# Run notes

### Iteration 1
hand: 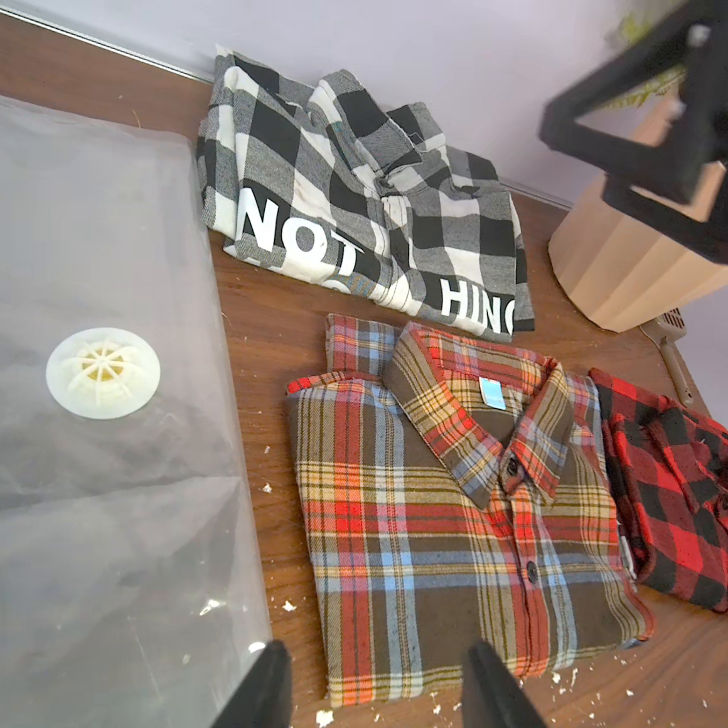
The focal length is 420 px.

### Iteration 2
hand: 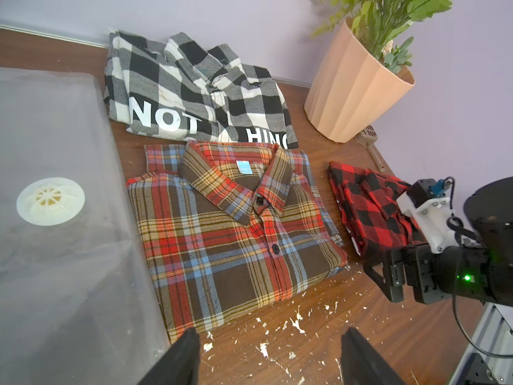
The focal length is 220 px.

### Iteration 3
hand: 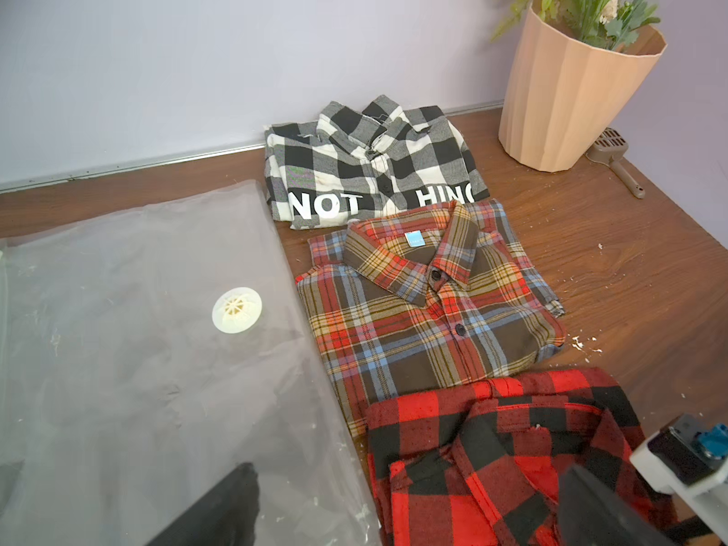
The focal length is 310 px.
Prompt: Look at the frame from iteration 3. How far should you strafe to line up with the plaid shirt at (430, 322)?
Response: right by 2.9cm

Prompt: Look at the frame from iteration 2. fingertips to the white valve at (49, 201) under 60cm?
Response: yes

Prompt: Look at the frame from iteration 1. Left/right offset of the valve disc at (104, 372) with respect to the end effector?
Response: left by 15.1cm

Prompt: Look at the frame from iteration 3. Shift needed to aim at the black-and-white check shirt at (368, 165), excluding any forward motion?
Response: left by 5.1cm, up by 4.0cm

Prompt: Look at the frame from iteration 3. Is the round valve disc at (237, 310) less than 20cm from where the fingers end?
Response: no

